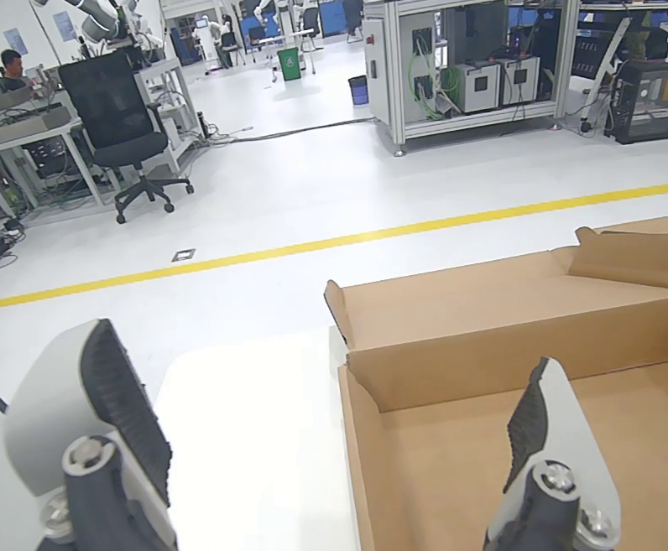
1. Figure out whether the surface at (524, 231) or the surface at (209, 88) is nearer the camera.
surface at (524, 231)
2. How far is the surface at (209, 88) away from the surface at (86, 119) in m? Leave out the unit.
3.18
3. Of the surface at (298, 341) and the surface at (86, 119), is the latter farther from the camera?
Yes
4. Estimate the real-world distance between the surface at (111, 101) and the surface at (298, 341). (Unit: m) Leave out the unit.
3.09
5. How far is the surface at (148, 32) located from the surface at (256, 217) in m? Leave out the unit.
2.42
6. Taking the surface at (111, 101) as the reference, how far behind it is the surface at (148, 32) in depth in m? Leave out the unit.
0.86
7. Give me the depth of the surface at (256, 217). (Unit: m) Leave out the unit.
2.56
